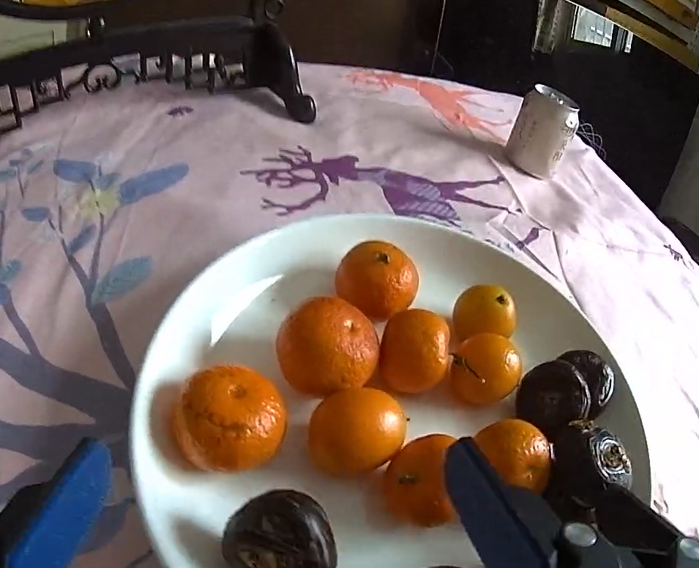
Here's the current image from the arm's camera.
- From the camera, how far is the spot at (163,56)?
a: 37 cm
b: 9 cm
c: 18 cm
d: 5 cm
- a: 37 cm
- In terms of distance to the camera, which is greater: the spot at (284,506) or the spot at (229,320)?
a: the spot at (284,506)
b: the spot at (229,320)
- b: the spot at (229,320)
- So how far away from us is the spot at (43,427) in this picture?
a: 27 cm
b: 10 cm
c: 17 cm
d: 45 cm
- c: 17 cm
- Which of the two, the spot at (323,212) or the spot at (577,100), is further from the camera?
a: the spot at (577,100)
b: the spot at (323,212)
- a: the spot at (577,100)
- Can you tell how far the spot at (527,163) is from the camera?
a: 85 cm
b: 45 cm
- b: 45 cm
- How far is the spot at (527,163) to the spot at (229,320)?
a: 38 cm
b: 75 cm
- a: 38 cm
- Give an estimate of the distance between the spot at (284,506) and the spot at (43,427).
a: 20 cm
b: 13 cm
- b: 13 cm
- Estimate the distance that separates the spot at (163,56) and the spot at (323,212).
a: 9 cm
b: 15 cm
c: 24 cm
- c: 24 cm
